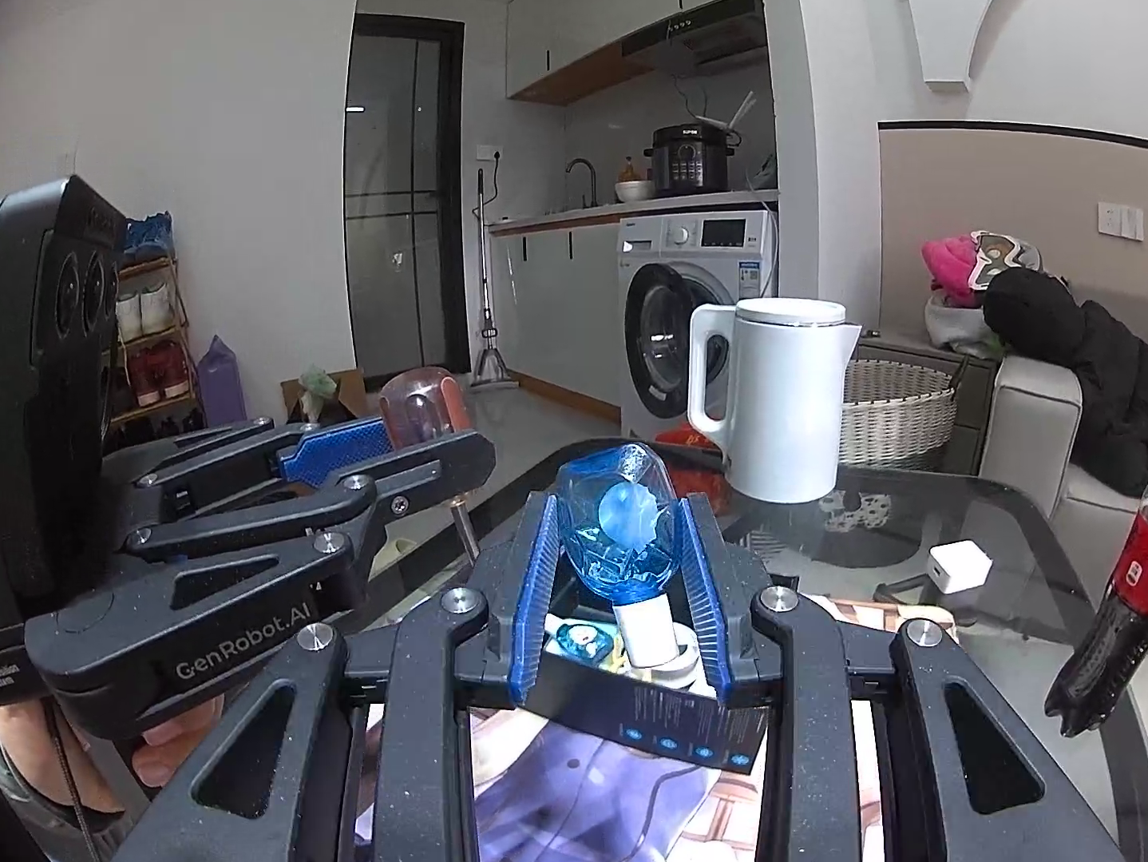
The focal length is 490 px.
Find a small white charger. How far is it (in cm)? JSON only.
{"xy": [957, 562], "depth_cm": 35.1}
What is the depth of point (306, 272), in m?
1.512
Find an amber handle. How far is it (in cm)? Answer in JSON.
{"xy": [418, 404], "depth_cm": 15.0}
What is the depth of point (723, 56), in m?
1.754
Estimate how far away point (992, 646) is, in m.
0.266
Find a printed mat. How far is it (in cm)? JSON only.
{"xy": [595, 791], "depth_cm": 21.0}
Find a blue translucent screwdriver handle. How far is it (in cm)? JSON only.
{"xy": [619, 523], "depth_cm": 11.2}
